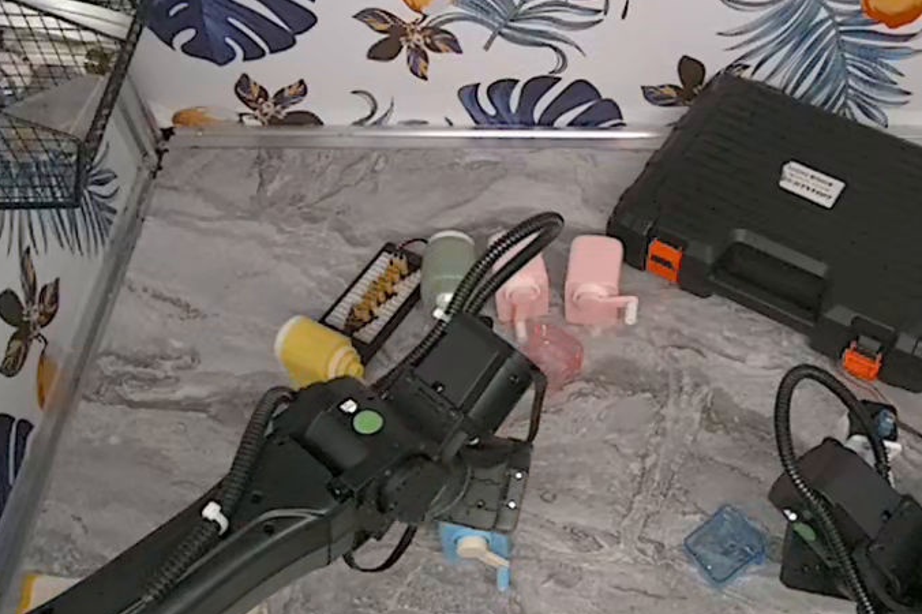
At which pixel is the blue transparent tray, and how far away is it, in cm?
(723, 542), 92.2 cm
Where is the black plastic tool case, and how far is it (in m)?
(913, 246), 1.049 m
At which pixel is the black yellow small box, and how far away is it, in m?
(373, 292), 1.080 m
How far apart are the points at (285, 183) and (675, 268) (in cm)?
47.6
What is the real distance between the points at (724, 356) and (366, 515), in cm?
57.4
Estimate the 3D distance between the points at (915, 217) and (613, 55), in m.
0.390
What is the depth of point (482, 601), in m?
0.887
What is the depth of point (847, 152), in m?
1.145
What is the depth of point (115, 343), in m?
1.059
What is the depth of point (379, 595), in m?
0.889
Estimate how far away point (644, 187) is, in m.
1.096
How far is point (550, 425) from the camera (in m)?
0.994
